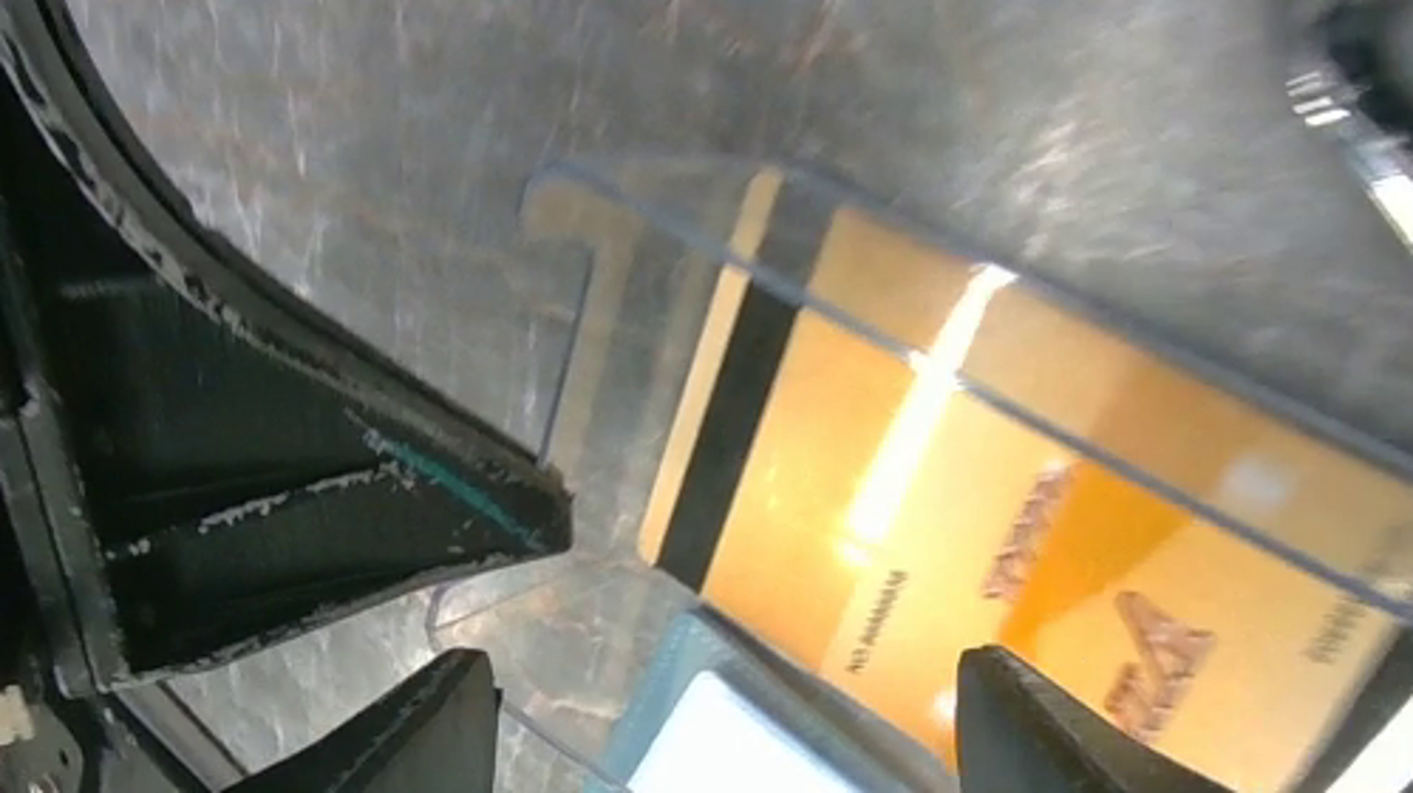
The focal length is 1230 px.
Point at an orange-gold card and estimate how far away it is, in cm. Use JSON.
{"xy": [896, 528], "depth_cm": 23.6}
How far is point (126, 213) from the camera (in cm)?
16.3
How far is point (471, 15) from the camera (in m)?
0.262
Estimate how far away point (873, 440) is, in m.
0.234
